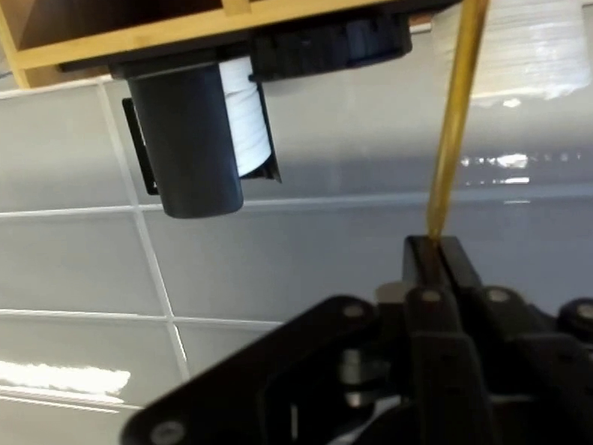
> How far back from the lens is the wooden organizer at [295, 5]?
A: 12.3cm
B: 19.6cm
B
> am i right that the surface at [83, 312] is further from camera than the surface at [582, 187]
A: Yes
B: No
A
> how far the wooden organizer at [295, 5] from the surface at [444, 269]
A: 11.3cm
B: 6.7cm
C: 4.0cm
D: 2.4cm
A
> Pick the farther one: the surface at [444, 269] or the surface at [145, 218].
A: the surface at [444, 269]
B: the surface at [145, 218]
B
